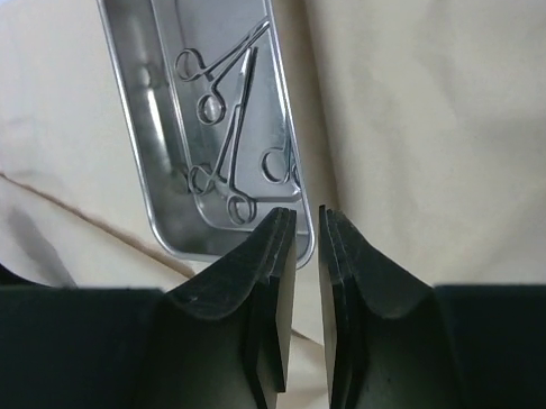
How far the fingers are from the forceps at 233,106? Around 0.193 m.
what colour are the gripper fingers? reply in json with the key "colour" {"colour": "black"}
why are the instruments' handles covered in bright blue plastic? they aren't, the handles are bare silver metal rings.
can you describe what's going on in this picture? a dark two-fingered gripper is reaching in from the bottom of the view, over a pale beige surface. beyond it is a shiny metal tray holding a few scissor-like metal instruments with ring handles.
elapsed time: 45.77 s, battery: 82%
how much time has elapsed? 45.77 s have elapsed.
